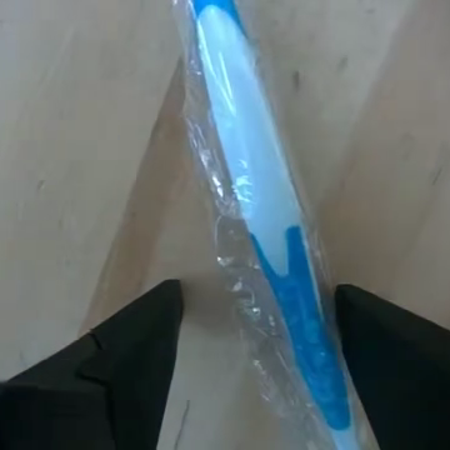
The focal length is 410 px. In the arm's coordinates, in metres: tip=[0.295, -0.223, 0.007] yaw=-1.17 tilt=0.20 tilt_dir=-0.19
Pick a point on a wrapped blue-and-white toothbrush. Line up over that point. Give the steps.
Wrapped blue-and-white toothbrush: at (263, 238)
Going straight down, the gripper lands at: (258, 299)
Offset right in the image ≈ -0.003 m
Offset up in the image ≈ 0.021 m
Image right, in the arm's axes = (cos(yaw), sin(yaw)) = (cos(-1.17), sin(-1.17)) = (0.390, -0.921)
Image up, in the arm's axes = (-sin(yaw), cos(yaw)) = (0.921, 0.390)
Move = offset right * image right + offset up * image up = -0.003 * (0.390, -0.921) + 0.021 * (0.921, 0.390) = (0.018, 0.011) m
Goal = tip + move = (0.295, -0.223) + (0.018, 0.011) = (0.313, -0.212) m
Length of the move = sqrt(0.018^2 + 0.011^2) = 0.021 m
Already lined up (within 0.02 m)? 0.021 >= 0.02, so no
